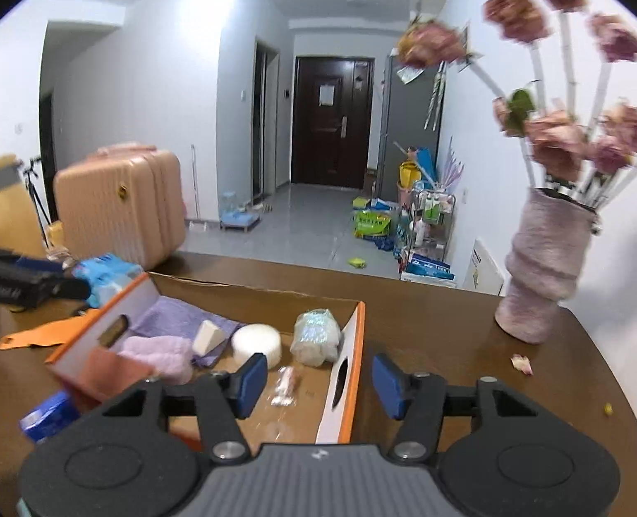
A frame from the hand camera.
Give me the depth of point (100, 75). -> Looking through the camera, point (100, 75) is about 234.3 centimetres away.
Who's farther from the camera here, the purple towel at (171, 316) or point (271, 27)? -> Comparing the purple towel at (171, 316) with point (271, 27), the object at greater depth is point (271, 27).
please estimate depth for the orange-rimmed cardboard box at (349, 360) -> The distance between the lens and the orange-rimmed cardboard box at (349, 360) is 29.8 centimetres.
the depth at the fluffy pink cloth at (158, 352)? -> The photo places the fluffy pink cloth at (158, 352) at a depth of 30.7 centimetres.
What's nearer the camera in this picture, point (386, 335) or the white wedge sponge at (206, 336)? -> In the comparison between point (386, 335) and the white wedge sponge at (206, 336), the closer to the camera is the white wedge sponge at (206, 336).
